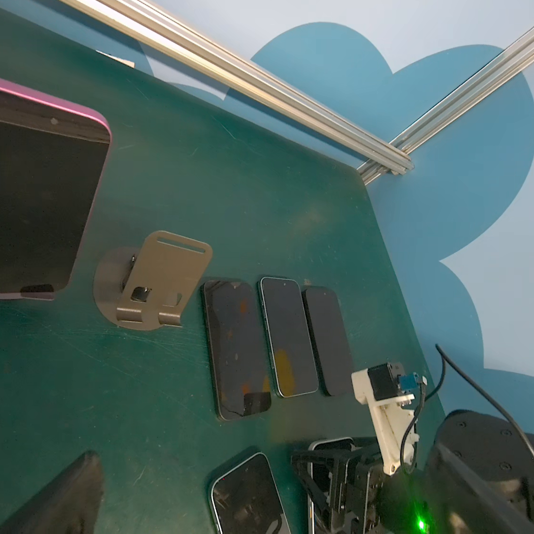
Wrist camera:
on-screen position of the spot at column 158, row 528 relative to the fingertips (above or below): below
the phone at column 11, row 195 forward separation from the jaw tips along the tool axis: 11.2 centimeters
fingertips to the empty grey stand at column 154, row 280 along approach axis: 17.4 centimeters
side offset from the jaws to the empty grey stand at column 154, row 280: 8.7 centimeters left
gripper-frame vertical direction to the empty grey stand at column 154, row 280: down
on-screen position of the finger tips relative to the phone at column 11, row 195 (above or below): below
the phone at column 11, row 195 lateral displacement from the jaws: 13.3 centimeters left
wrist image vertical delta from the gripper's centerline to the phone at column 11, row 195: 4.9 centimeters up
